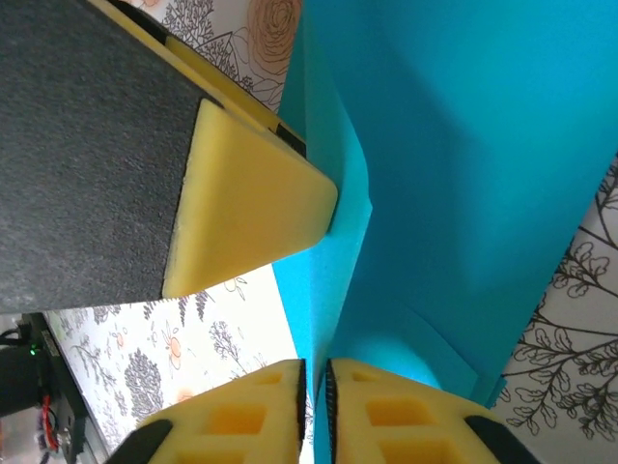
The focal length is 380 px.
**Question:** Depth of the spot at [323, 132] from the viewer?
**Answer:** 10.1 cm

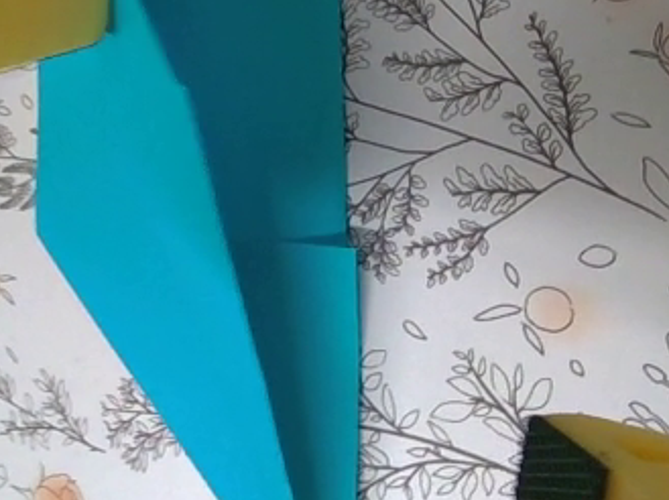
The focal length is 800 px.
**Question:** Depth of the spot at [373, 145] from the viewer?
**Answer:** 17.8 cm

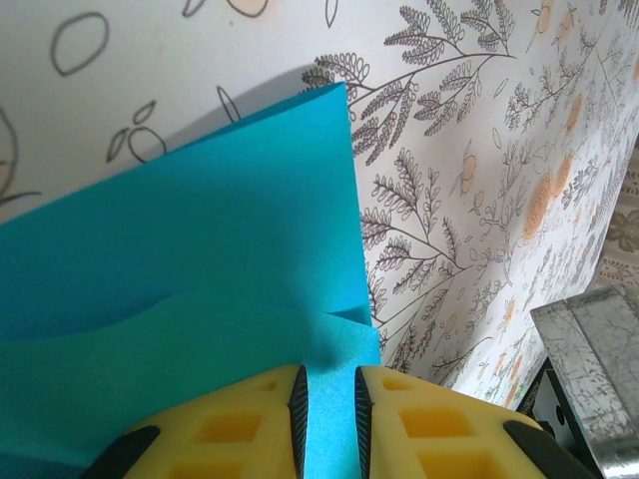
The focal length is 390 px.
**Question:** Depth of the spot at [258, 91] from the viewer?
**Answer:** 6.4 cm

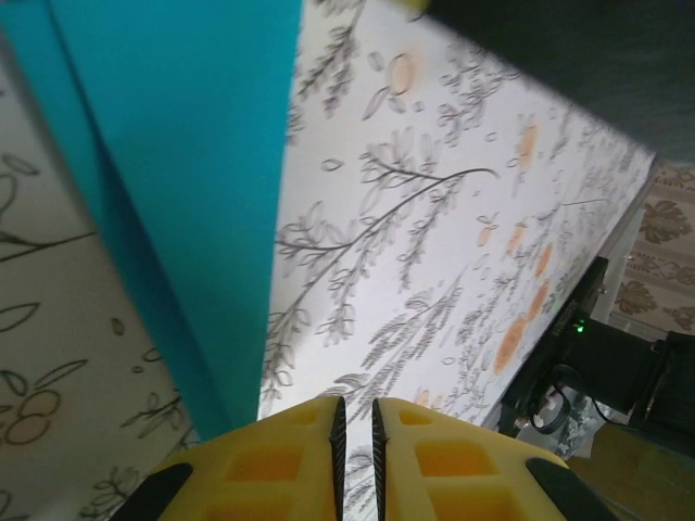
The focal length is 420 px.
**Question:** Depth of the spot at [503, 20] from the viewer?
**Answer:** 3.7 cm

